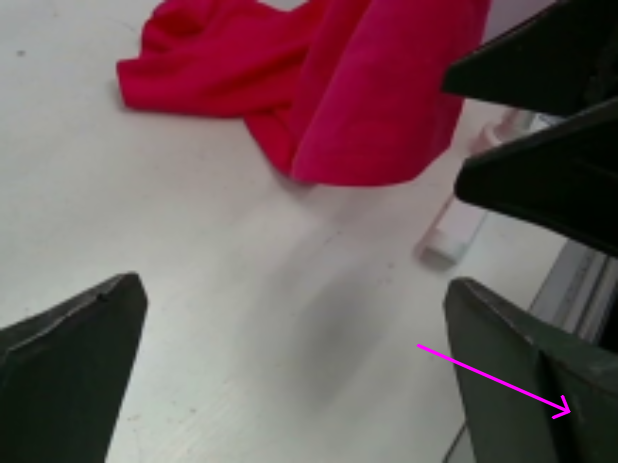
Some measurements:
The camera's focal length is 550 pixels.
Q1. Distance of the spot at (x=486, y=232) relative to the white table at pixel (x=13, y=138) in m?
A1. ~0.400 metres

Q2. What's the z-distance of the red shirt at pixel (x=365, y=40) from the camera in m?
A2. ~0.258 metres

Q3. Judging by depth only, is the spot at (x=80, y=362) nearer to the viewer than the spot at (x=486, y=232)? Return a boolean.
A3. true

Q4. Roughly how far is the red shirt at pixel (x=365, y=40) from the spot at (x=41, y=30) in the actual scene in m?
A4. ~0.401 metres

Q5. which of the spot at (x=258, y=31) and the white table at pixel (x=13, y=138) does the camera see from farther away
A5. the spot at (x=258, y=31)

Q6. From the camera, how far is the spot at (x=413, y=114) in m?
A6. ~0.260 metres

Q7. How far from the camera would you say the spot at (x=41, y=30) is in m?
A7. ~0.524 metres

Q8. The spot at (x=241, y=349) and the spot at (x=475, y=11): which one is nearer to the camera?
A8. the spot at (x=475, y=11)

